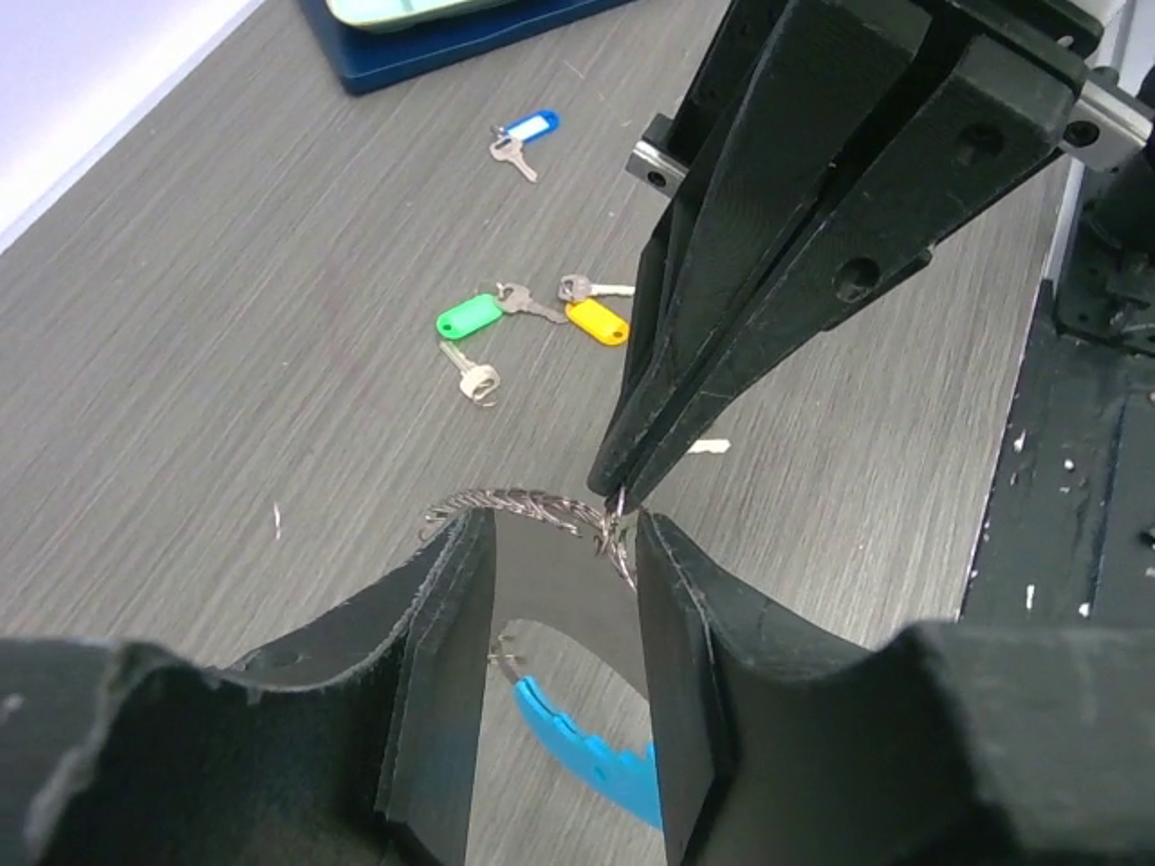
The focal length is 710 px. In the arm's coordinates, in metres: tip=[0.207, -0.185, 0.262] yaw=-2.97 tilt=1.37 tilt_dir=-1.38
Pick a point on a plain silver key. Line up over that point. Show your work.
Plain silver key: at (515, 298)
Where the gripper would land: (607, 696)
Error right in the image ~ -0.056 m
Error up in the image ~ 0.255 m
Image right, in the arm's axes = (cos(yaw), sin(yaw)) = (cos(-2.97), sin(-2.97)) = (-0.985, -0.171)
Image up, in the arm's axes = (-sin(yaw), cos(yaw)) = (0.171, -0.985)
Move = error right * image right + error up * image up = -0.056 * (-0.985, -0.171) + 0.255 * (0.171, -0.985) = (0.099, -0.242) m
Target = tip + move = (0.207, -0.185) + (0.099, -0.242) = (0.306, -0.427) m
Length of the move = sqrt(0.099**2 + (-0.242)**2) = 0.261 m
Lined up already (within 0.02 m)? 0.261 >= 0.02, so no
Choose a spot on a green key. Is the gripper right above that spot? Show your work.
Green key: at (479, 311)
Where the gripper would land: (607, 696)
Error right in the image ~ -0.080 m
Error up in the image ~ 0.243 m
Image right, in the arm's axes = (cos(yaw), sin(yaw)) = (cos(-2.97), sin(-2.97)) = (-0.985, -0.171)
Image up, in the arm's axes = (-sin(yaw), cos(yaw)) = (0.171, -0.985)
Move = error right * image right + error up * image up = -0.080 * (-0.985, -0.171) + 0.243 * (0.171, -0.985) = (0.120, -0.226) m
Target = tip + move = (0.207, -0.185) + (0.120, -0.226) = (0.327, -0.411) m
Length of the move = sqrt(0.120**2 + (-0.226)**2) = 0.256 m
Lined up (within 0.02 m)? 0.256 >= 0.02, so no
